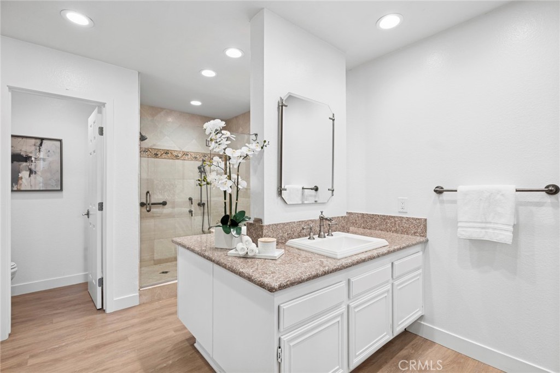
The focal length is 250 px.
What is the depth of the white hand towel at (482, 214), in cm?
169.5
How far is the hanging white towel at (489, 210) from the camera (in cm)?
169.5
